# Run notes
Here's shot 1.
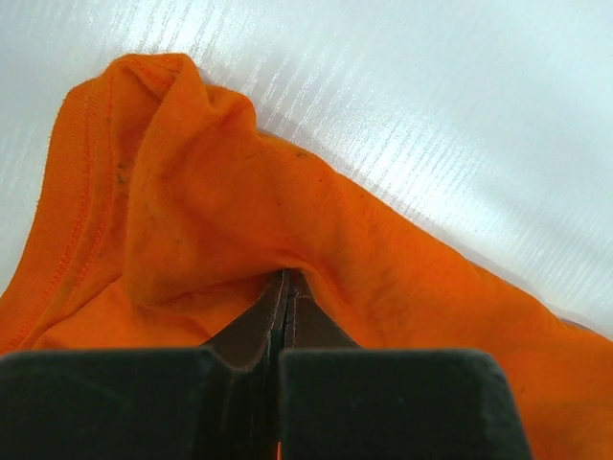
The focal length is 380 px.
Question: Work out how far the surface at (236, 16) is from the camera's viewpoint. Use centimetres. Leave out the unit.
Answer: 12.7

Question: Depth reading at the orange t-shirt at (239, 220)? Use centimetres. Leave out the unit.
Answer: 13.0

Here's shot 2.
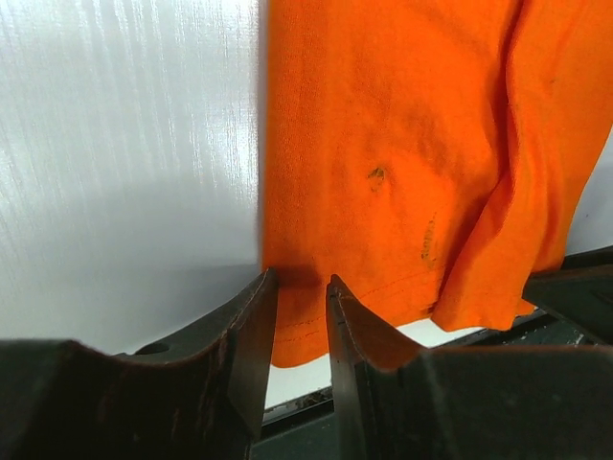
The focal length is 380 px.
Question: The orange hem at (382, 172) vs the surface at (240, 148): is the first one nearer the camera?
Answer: nope

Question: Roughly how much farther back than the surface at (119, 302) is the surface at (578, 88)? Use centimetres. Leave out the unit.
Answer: 5.2

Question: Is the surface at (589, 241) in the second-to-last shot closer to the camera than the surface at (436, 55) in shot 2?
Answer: nope

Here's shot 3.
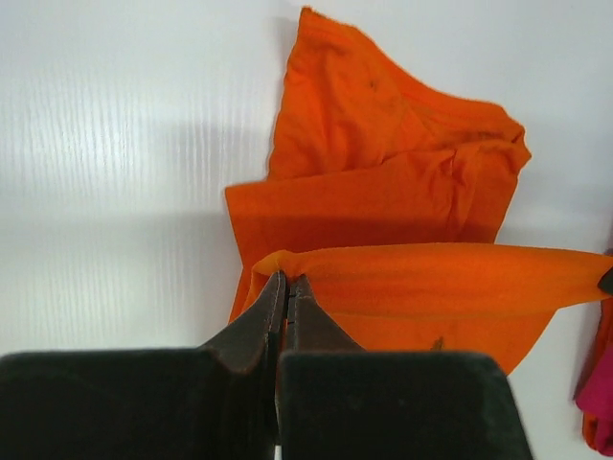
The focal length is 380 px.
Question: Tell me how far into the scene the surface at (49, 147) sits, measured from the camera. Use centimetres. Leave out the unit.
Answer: 21.5

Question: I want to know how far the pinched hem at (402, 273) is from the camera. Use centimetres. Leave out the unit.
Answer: 17.8

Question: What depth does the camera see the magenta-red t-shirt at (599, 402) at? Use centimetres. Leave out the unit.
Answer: 38.6

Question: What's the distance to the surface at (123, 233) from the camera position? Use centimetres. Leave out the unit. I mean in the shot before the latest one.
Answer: 11.8

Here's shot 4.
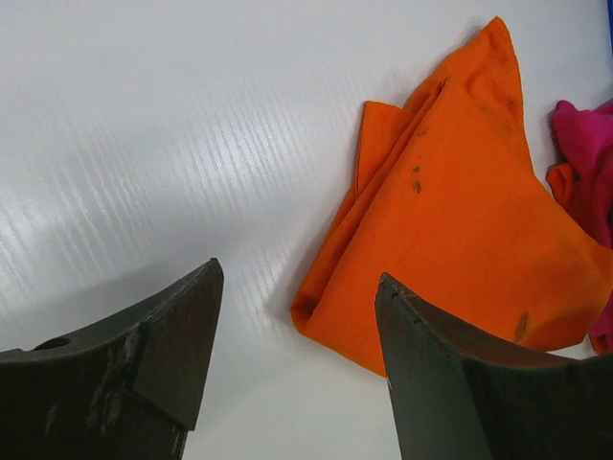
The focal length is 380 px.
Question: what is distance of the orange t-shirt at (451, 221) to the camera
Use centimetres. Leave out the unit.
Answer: 22.8

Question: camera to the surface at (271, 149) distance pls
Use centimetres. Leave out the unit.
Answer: 19.9

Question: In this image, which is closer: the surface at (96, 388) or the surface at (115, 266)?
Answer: surface at (96, 388)

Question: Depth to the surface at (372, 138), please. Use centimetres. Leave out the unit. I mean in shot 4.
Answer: 22.5

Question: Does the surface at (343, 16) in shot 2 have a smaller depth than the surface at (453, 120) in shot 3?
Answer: yep

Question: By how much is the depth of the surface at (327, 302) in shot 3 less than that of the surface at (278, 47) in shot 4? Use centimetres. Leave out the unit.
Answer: 2.6

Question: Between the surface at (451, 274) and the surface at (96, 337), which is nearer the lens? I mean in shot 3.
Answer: surface at (451, 274)

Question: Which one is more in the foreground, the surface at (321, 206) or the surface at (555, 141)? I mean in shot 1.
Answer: surface at (321, 206)

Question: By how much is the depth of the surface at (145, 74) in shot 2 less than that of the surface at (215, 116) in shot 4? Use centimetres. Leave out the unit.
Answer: 8.1

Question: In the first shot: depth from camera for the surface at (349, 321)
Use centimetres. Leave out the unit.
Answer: 15.9

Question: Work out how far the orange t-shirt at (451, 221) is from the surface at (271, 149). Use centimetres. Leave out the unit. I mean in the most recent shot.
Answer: 11.7

